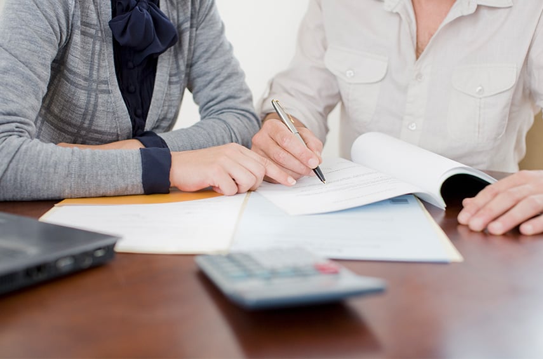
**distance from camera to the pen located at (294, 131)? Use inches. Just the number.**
40.8

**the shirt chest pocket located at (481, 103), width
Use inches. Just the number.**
5.0

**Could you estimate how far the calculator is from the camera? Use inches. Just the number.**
25.7

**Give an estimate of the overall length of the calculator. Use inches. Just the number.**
5.6

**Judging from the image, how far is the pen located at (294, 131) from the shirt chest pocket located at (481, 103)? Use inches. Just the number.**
16.2

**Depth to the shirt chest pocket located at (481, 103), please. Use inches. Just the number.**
51.8

